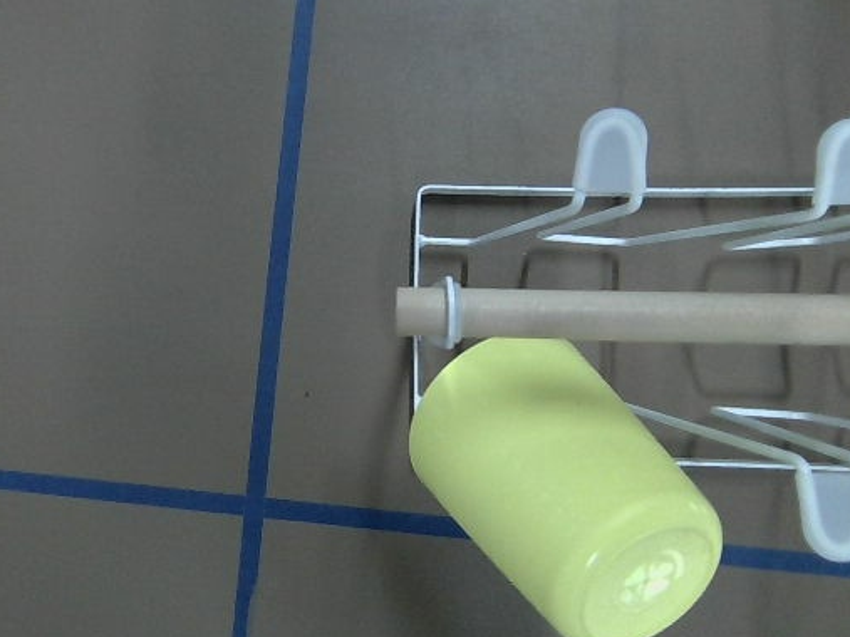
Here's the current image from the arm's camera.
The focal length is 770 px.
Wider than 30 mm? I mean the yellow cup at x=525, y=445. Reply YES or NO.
YES
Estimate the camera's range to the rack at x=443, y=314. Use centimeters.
20.8 cm
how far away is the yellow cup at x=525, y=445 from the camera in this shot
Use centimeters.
23.4 cm
